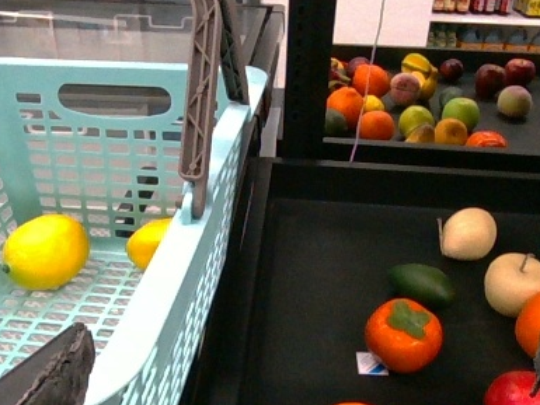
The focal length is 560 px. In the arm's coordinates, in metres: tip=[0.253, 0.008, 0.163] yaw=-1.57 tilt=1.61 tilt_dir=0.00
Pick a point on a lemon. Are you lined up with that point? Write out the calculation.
Lemon: at (44, 251)
Going straight down, the gripper lands: below the picture
Offset right in the picture ≈ -0.195 m
Offset up in the picture ≈ 0.347 m
Picture right, in the arm's axes = (cos(yaw), sin(yaw)) = (cos(-1.57), sin(-1.57)) = (0.001, -1.000)
Picture up, in the arm's axes = (-sin(yaw), cos(yaw)) = (1.000, 0.001)
Move = offset right × picture right + offset up × picture up = -0.195 × (0.001, -1.000) + 0.347 × (1.000, 0.001) = (0.347, 0.195) m
New position = tip + move = (0.253, 0.008) + (0.347, 0.195) = (0.600, 0.203) m
Length of the move = √(0.347² + 0.195²) = 0.398 m
Lined up (within 0.02 m)? 0.398 ≥ 0.02, so no
